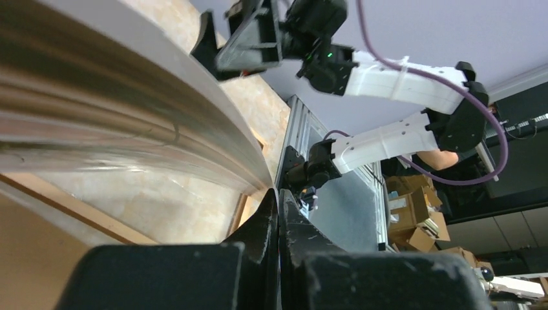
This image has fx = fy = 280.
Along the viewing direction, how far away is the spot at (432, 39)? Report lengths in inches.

Around 26.6 inches.

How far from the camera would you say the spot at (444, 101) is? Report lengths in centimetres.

Its depth is about 43.4 centimetres.

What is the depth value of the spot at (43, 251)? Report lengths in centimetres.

Around 30.7 centimetres.

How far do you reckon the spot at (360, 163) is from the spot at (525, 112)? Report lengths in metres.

Around 0.624 metres, point to point.

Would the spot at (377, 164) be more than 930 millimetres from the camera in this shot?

yes

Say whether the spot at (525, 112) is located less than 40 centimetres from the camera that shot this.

no

